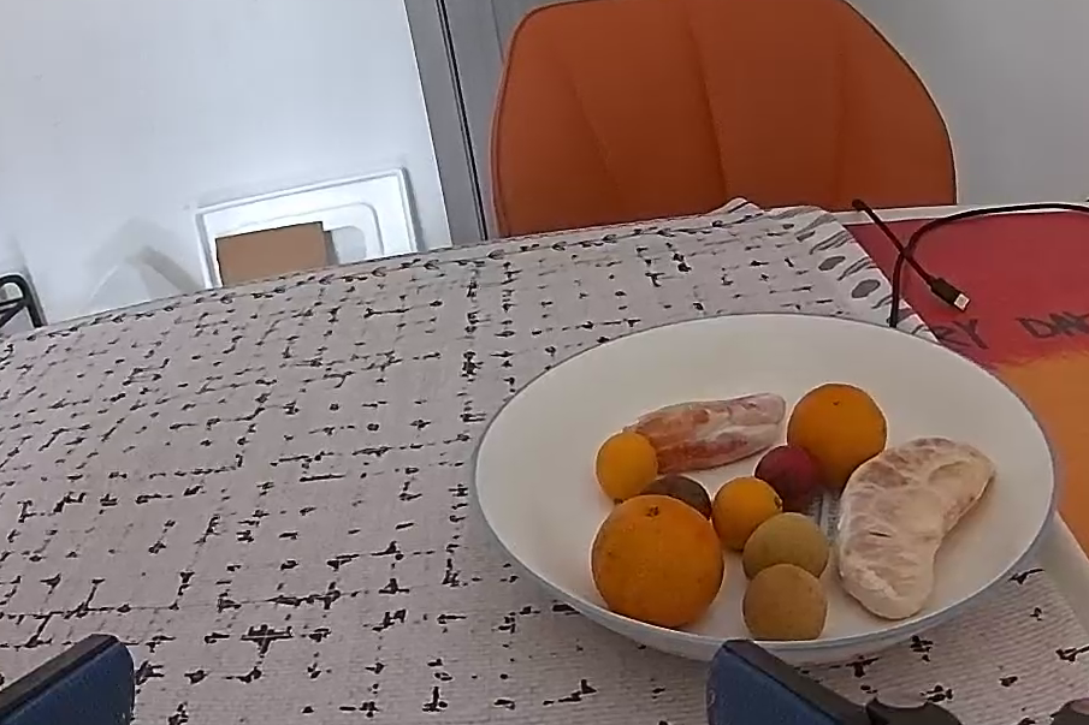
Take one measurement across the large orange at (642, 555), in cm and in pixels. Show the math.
Actual span ~ 4.1 cm
Endpoints: (593, 541), (722, 579)
Span in pixels = sqrt((722 - 593)**2 + (579 - 541)**2) = 134 px
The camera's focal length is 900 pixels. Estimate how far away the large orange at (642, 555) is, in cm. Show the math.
Depth = focal length * actual span / span in pixels = 900 * 4.1 / 134 = 27.5 cm
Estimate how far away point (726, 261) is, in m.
0.521
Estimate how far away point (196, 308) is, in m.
0.650
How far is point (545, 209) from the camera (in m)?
0.794
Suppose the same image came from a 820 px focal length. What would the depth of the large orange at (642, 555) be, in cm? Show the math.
Depth = focal length * actual span / span in pixels = 820 * 4.1 / 134 = 25.1 cm
